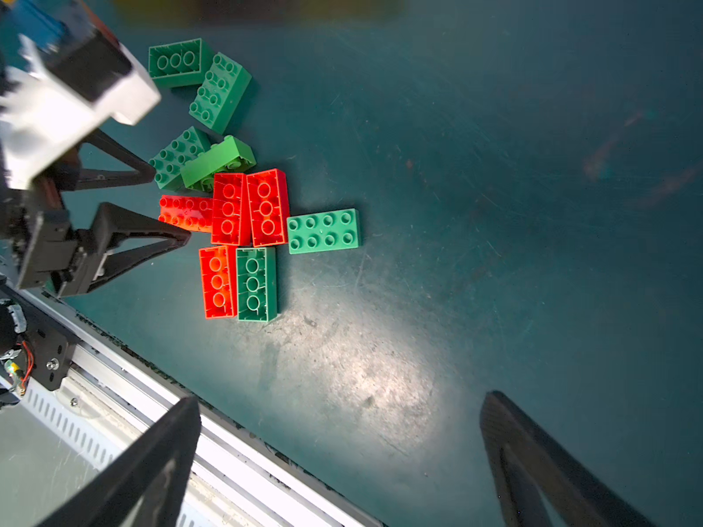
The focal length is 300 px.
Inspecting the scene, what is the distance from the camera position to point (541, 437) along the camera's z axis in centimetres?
8.1

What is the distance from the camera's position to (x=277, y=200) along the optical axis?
0.885 feet

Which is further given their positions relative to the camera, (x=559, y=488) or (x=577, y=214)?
(x=577, y=214)

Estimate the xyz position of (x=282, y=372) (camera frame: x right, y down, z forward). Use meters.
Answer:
(-0.068, 0.098, 0.289)

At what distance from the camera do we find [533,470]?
7.5cm

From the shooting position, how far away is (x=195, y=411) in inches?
3.80

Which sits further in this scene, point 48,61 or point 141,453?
point 48,61

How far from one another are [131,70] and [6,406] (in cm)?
46.7

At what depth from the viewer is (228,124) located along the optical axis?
11.42 inches

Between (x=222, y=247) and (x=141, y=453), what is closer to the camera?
(x=141, y=453)

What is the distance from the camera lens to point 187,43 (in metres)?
0.271

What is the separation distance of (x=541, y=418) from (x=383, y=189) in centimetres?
21.2

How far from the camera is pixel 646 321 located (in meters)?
0.235

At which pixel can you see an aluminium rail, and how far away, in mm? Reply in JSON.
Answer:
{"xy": [226, 438], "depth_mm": 303}

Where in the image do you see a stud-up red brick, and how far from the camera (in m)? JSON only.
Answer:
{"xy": [184, 213], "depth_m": 0.284}

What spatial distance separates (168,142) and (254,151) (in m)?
0.106

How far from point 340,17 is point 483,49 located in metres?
0.129

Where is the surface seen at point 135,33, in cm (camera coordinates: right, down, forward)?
(-24.8, -24.6, 30.6)

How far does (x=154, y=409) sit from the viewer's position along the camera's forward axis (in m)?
0.317
